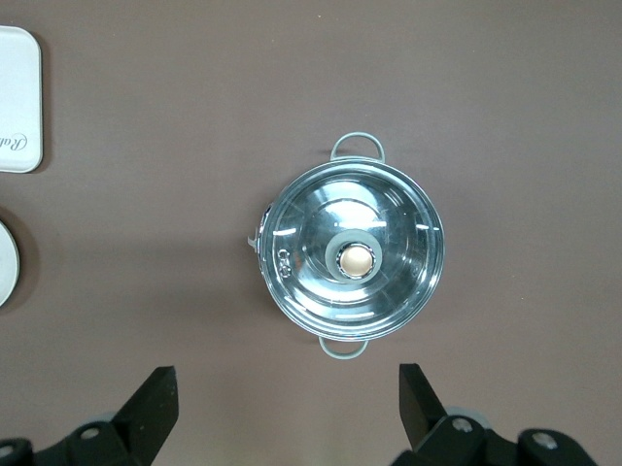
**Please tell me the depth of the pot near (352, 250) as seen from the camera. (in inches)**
17.3

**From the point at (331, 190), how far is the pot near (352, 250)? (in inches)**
5.9

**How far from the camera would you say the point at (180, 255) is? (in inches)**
24.6

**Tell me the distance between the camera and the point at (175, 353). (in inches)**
25.4

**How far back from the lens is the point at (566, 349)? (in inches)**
25.3

